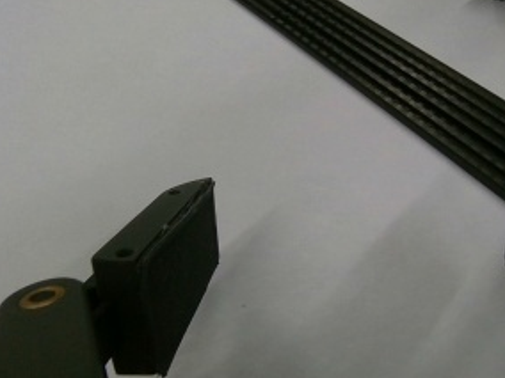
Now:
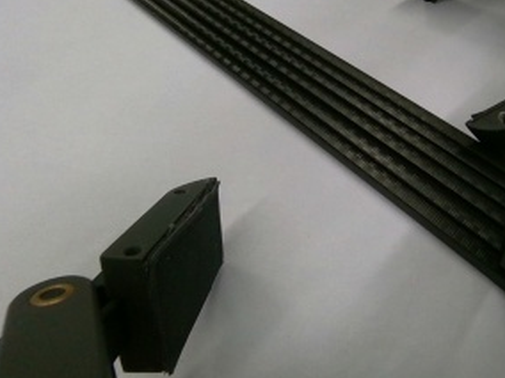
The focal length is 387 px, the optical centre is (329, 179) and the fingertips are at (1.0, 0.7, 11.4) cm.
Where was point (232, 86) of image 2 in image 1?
[313, 70]
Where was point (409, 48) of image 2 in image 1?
[483, 43]
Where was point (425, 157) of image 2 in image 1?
out of view
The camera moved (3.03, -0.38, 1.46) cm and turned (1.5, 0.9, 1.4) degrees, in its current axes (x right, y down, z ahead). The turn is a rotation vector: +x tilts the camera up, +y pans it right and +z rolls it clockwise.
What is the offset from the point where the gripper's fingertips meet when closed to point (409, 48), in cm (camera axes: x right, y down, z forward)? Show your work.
In image 1: (483, 43)
Lens distortion: small
With the camera's turn undone = (483, 43) rotated by (-1.5, -0.9, -1.4) degrees = (471, 51)
Shift in x = 471 - 409 = 62 px
Pixels from centre = 471 - 329 = 142 px
Depth = (focal length * move right - pixels from centre * move ahead) / shift = (387 * 3.03 - 142 * 1.46) / 62 = (1172.61 - 207.32) / 62 = 965.29 / 62 = 15.6 cm
Right of the camera = (x - centre x) * depth / focal length = (409 - 329) * 15.6 / 387 = 3.2 cm
Down from the camera = (y - centre y) * depth / focal length = (48 - 179) * 15.6 / 387 = -5.3 cm
Offset = (right, down, depth) - fingertips = (3.2, -5.3, 15.6) - (1.0, 0.7, 11.4) = (2.2, -6.0, 4.2) cm
Between the fingers? no
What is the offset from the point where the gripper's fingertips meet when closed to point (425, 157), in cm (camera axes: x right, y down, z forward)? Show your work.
In image 1: out of view, so can't triangulate
Depth ≈ 12.2 cm
Right of the camera = (x - centre x) * depth / focal length = (425 - 329) * 12.2 / 387 = 3.0 cm
Down from the camera = (y - centre y) * depth / focal length = (157 - 179) * 12.2 / 387 = -0.7 cm
Offset = (right, down, depth) - fingertips = (3.0, -0.7, 12.2) - (1.0, 0.7, 11.4) = (2.0, -1.4, 0.8) cm
Between the fingers? maybe
